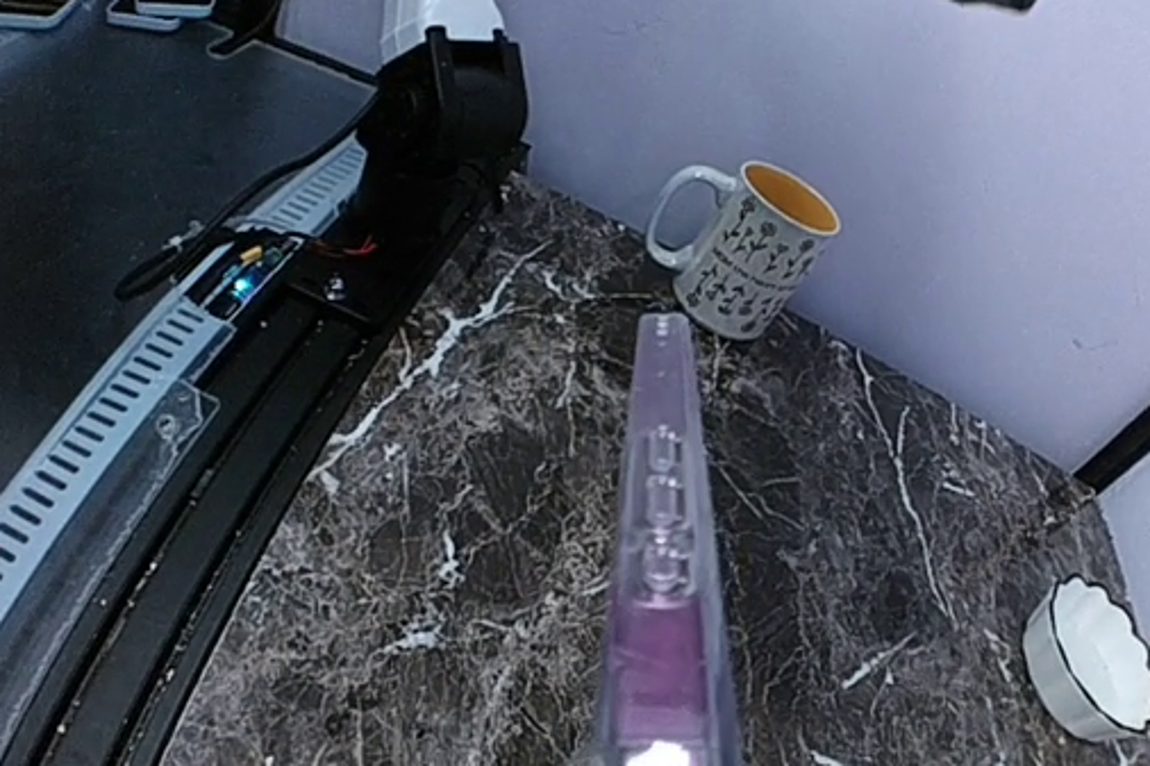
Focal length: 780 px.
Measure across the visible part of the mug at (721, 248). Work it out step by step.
Actual span: about 13.0 cm
Edges: (682, 301), (780, 170)
Span in the image = sqrt((780 - 682)^2 + (301 - 170)^2) = 164 px
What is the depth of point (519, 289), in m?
0.53
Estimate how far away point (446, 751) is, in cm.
30.9
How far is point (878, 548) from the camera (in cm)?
53.7
